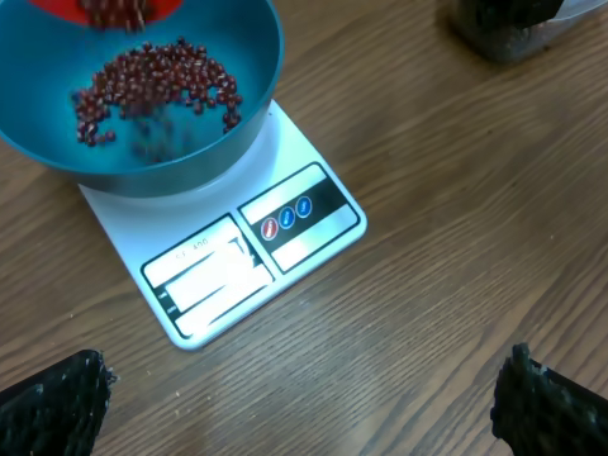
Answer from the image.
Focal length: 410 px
Q1. Can you tell how far the bowl located at [10, 108] is from the camera?
A1. 0.230 m

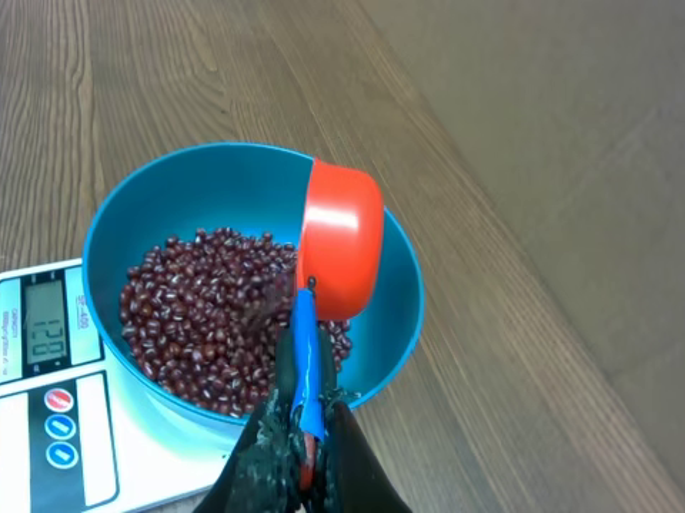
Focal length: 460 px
Q2. Can you tell how far pixel [617, 23] is from the camera?
A2. 0.366 m

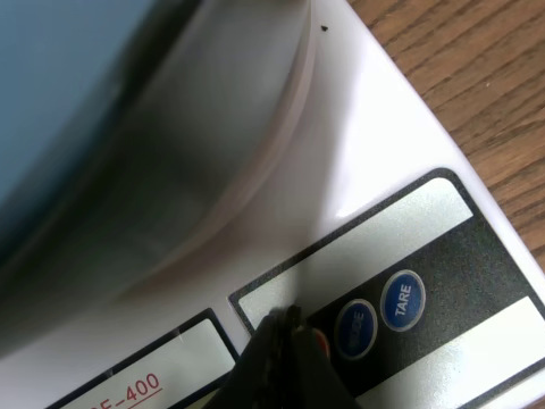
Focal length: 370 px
Q3. Can you tell how far the white scale located at [379, 149] is from the camera?
A3. 0.097 m

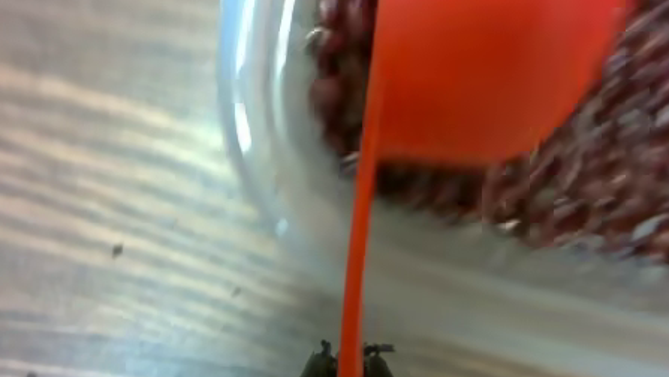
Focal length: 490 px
Q4. Can you tell how far pixel [63, 184] is from the camera?
A4. 0.149 m

